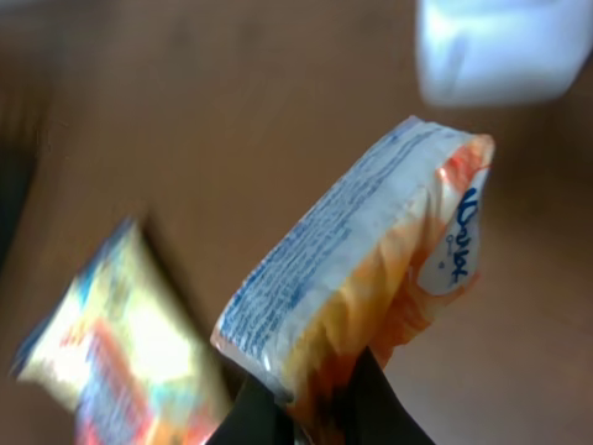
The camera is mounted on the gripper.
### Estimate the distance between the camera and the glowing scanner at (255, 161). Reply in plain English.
I'd need a view that shows the glowing scanner, and this one doesn't.

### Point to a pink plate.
I don't see a pink plate.

### camera to the orange snack packet at (357, 258) distance pls
Reply in plain English.
It's about 7.6 centimetres away.

